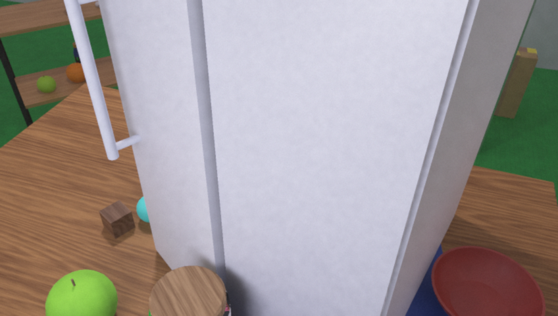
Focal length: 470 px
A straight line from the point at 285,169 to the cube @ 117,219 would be 37.5 cm long.
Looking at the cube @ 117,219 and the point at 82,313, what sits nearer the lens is the point at 82,313.
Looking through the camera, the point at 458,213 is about 68.3 cm away.
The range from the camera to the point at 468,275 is 58.9 cm.
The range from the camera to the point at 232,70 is 30.2 cm.
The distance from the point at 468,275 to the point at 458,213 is 11.8 cm.
